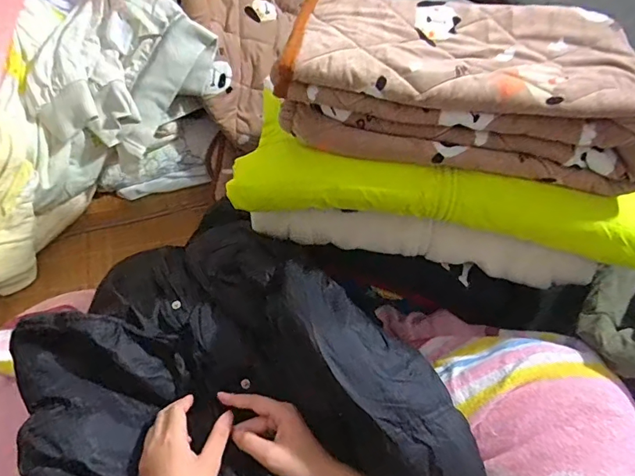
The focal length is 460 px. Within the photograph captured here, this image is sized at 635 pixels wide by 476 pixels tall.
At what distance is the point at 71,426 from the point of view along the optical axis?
450mm

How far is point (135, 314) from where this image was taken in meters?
0.575

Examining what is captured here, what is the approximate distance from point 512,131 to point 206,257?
40.5 cm

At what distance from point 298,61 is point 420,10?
0.180m

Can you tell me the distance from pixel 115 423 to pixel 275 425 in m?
0.171

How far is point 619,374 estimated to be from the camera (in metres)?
0.500

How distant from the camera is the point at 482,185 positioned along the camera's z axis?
503 mm

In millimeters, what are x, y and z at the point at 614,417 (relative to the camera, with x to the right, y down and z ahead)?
(298, 181, 468)

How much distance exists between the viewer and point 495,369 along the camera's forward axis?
0.521m

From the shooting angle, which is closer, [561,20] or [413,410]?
[413,410]

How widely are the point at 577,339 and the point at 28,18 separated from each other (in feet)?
3.168

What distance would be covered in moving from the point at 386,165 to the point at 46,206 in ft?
2.009

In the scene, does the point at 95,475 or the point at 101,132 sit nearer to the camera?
the point at 95,475

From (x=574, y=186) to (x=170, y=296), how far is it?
508 millimetres

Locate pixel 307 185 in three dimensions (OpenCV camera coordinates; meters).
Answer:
(-0.012, -0.060, 0.522)

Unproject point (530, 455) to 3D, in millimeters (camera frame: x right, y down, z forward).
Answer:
(214, 219, 465)

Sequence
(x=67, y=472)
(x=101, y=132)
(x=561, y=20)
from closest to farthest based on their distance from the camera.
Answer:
(x=67, y=472)
(x=561, y=20)
(x=101, y=132)

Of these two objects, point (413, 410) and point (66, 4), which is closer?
point (413, 410)

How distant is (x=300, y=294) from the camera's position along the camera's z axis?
1.629ft

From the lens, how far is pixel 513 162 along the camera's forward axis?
49.3cm

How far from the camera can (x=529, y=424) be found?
474 mm

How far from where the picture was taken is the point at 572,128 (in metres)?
0.461

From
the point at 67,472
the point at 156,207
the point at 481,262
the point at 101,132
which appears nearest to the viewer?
the point at 67,472
